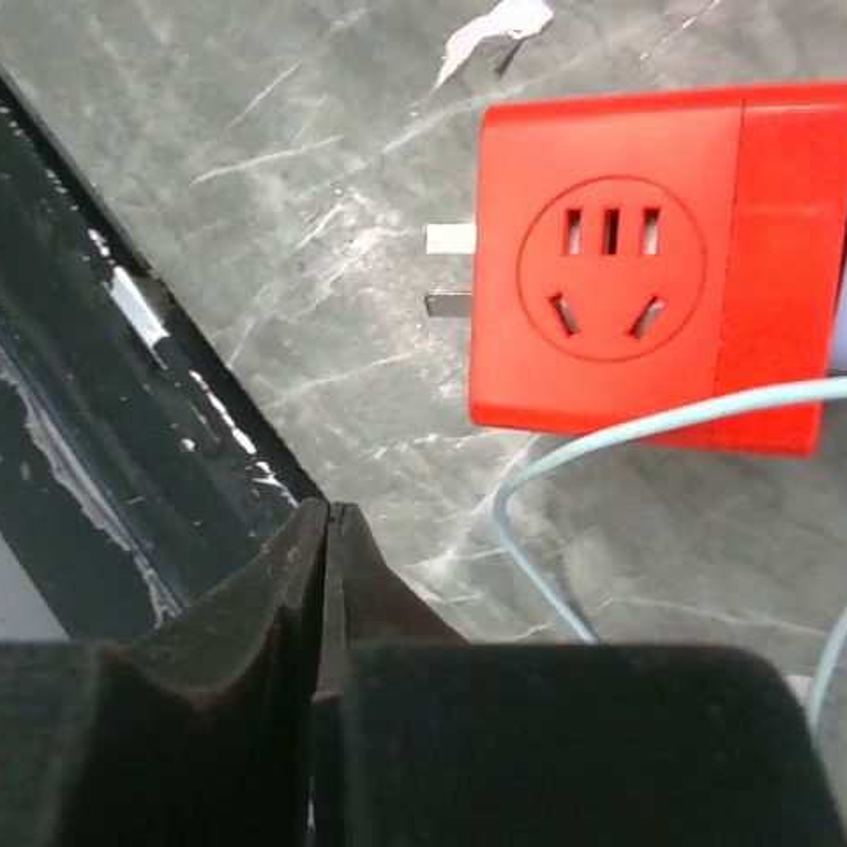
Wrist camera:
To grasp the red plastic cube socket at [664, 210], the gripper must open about 5.7 cm.
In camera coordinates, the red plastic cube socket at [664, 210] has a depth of 12.4 cm.
